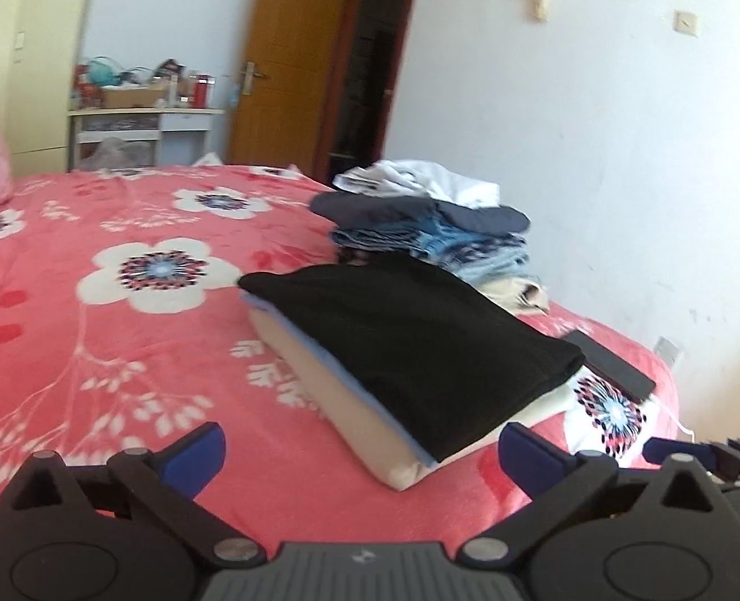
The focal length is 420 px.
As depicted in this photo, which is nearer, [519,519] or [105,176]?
[519,519]

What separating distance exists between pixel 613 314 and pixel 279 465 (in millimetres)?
1360

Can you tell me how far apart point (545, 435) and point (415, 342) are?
16.1 centimetres

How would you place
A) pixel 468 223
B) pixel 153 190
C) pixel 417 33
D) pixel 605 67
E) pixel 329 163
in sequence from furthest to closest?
1. pixel 329 163
2. pixel 417 33
3. pixel 605 67
4. pixel 153 190
5. pixel 468 223

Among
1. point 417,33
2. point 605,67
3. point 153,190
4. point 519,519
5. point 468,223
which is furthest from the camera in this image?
point 417,33

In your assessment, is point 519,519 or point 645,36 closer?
point 519,519

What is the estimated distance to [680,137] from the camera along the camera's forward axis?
1007mm

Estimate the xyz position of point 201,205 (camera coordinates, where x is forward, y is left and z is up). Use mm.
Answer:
(874, 374, 216)

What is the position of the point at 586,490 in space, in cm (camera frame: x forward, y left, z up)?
(7.2, -4.5, -3.8)

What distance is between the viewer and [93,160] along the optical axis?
167.5cm

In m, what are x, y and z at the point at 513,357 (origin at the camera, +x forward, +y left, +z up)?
(0.343, -0.122, -0.048)

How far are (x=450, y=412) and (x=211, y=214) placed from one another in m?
0.708

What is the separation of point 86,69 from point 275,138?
128.6cm

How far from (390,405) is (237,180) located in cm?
105.9

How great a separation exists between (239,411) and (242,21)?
282.8cm

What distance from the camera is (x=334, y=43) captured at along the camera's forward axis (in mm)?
2590

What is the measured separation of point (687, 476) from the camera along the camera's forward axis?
0.233 feet

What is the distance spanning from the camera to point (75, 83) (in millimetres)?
1631

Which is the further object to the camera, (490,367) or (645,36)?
(645,36)

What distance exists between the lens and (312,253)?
0.717m

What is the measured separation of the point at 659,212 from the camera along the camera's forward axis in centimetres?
111.6

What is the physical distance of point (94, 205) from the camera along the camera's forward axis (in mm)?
763

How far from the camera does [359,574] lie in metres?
0.052
